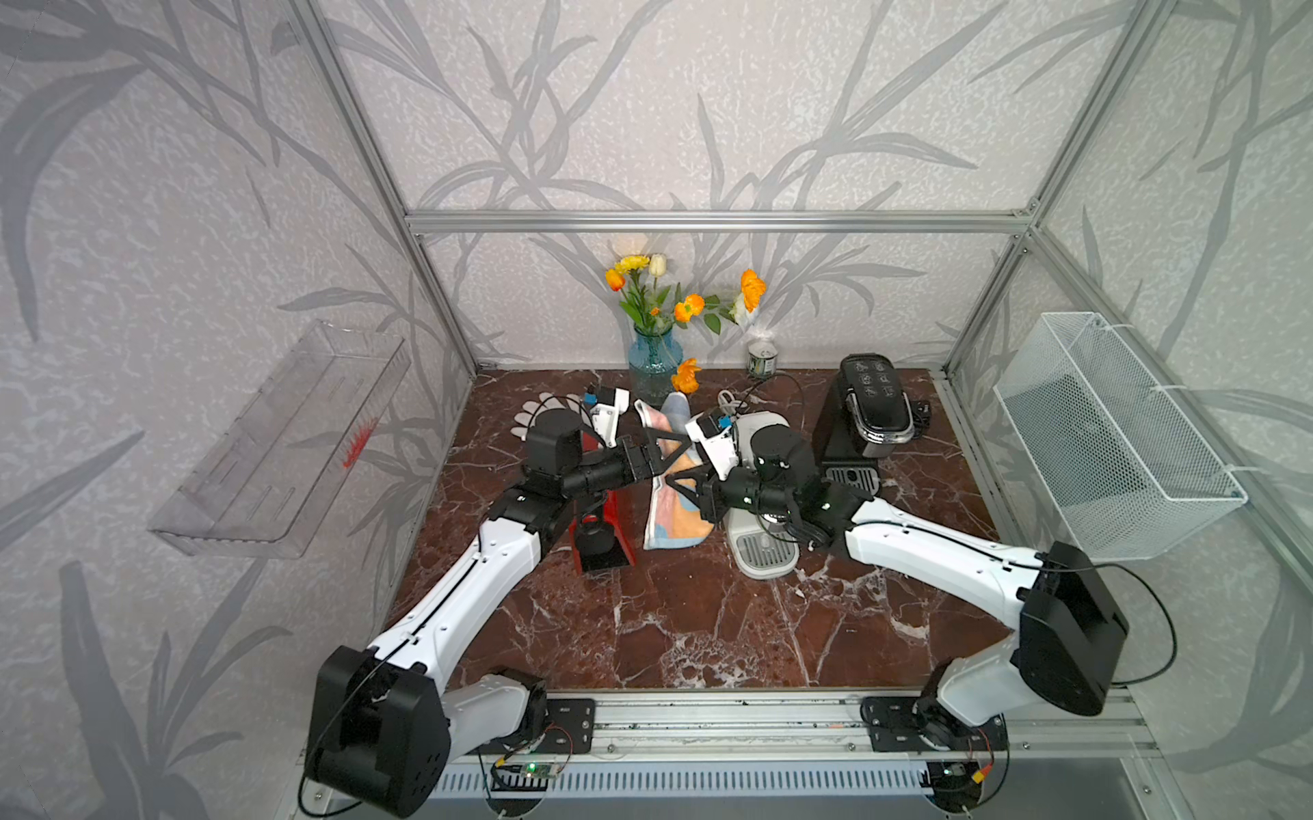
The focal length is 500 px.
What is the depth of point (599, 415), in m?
0.718
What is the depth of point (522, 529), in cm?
55.4
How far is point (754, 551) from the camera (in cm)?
90.8
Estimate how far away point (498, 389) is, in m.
1.201
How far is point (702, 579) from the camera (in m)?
0.905
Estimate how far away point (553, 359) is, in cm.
126.3
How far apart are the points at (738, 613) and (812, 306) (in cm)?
68.2
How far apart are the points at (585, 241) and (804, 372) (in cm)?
59.1
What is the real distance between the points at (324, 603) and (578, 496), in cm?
48.0
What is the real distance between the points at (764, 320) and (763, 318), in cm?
0.5
